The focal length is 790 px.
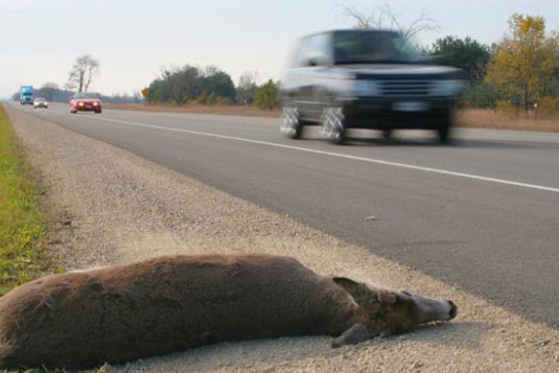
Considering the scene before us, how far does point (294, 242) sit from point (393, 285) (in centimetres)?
151

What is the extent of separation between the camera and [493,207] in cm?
818

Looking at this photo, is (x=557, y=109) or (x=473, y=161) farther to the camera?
(x=557, y=109)

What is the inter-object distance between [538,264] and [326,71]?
37.2 feet

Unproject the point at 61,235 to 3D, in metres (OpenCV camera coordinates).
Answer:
(-1.92, 0.43, 6.91)

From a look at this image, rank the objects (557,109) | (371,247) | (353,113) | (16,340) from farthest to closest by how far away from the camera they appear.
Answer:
(557,109)
(353,113)
(371,247)
(16,340)

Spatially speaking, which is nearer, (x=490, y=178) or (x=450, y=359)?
(x=450, y=359)

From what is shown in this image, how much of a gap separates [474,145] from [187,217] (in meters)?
10.2

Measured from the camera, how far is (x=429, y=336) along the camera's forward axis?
4297mm

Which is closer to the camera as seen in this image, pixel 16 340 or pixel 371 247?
pixel 16 340

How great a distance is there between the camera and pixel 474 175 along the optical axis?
11002 mm

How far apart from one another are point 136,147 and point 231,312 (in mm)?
14742

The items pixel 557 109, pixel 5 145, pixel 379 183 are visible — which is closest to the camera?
pixel 379 183

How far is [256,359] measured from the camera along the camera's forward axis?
3.97m

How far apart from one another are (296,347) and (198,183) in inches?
274

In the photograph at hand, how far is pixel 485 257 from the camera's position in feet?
19.6

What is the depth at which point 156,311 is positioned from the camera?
3932mm

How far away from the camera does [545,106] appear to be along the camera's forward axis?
44991 mm

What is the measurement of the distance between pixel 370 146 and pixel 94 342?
13.0 meters

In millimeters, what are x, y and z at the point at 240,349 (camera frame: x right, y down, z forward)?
(-203, 856, 4136)

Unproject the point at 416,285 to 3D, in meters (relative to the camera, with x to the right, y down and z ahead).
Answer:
(0.90, 0.66, 5.26)

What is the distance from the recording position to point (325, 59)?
16.8 meters

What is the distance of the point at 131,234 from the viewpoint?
22.8 feet
